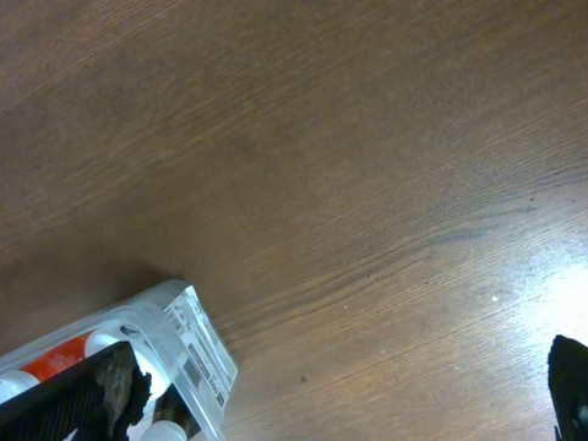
- the container at pixel x=158, y=320 left or right of hand: left
- the container at pixel x=158, y=320 forward distance from tips along the gripper's pointing direction (inches): 5.9
